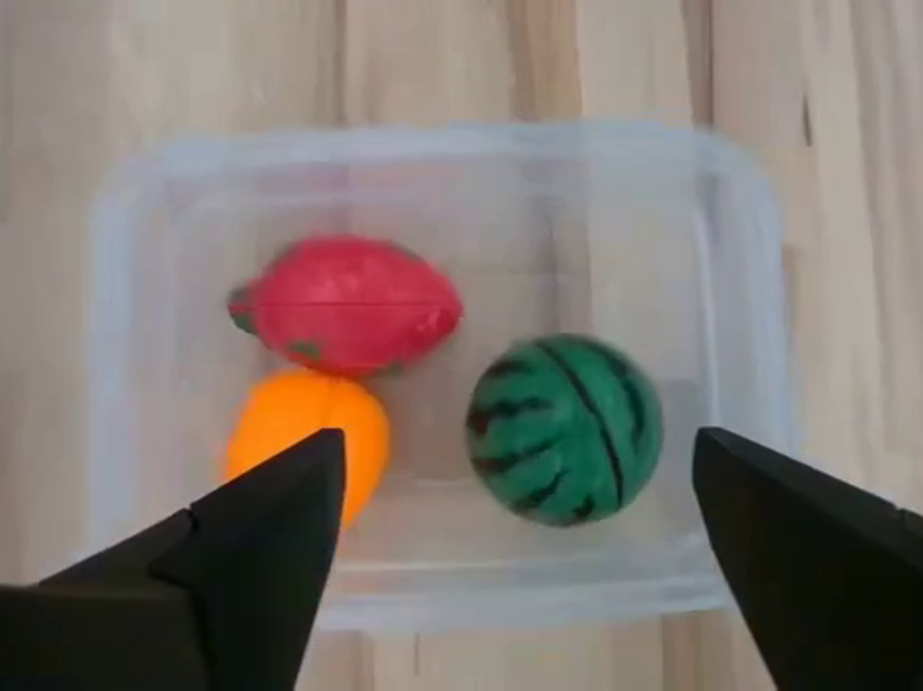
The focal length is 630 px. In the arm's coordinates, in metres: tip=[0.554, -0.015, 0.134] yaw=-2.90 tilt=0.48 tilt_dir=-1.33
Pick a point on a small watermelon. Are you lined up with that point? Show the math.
Small watermelon: pixel (563, 427)
Where the gripper would land: (511, 441)
Offset right in the image ≈ 0.016 m
Offset up in the image ≈ 0.004 m
Image right, in the arm's axes = (cos(yaw), sin(yaw)) = (cos(-2.90), sin(-2.90)) = (-0.971, -0.239)
Image up, in the arm's axes = (-sin(yaw), cos(yaw)) = (0.239, -0.971)
Move = offset right × image right + offset up × image up = 0.016 × (-0.971, -0.239) + 0.004 × (0.239, -0.971) = (-0.015, -0.008) m
Goal = tip + move = (0.554, -0.015) + (-0.015, -0.008) = (0.539, -0.023) m
Length of the move = √((-0.015)² + (-0.008)²) = 0.017 m
Lined up (within 0.02 m)? 0.017 < 0.02, so yes
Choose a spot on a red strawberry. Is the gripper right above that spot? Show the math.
Red strawberry: pixel (347, 300)
Where the gripper would land: (511, 441)
Offset right in the image ≈ -0.048 m
Offset up in the image ≈ 0.042 m
Image right, in the arm's axes = (cos(yaw), sin(yaw)) = (cos(-2.90), sin(-2.90)) = (-0.971, -0.239)
Image up, in the arm's axes = (-sin(yaw), cos(yaw)) = (0.239, -0.971)
Move = offset right × image right + offset up × image up = -0.048 × (-0.971, -0.239) + 0.042 × (0.239, -0.971) = (0.057, -0.029) m
Goal = tip + move = (0.554, -0.015) + (0.057, -0.029) = (0.611, -0.044) m
Length of the move = √(0.057² + (-0.029)²) = 0.064 m
Lined up (within 0.02 m)? 0.064 ≥ 0.02, so no
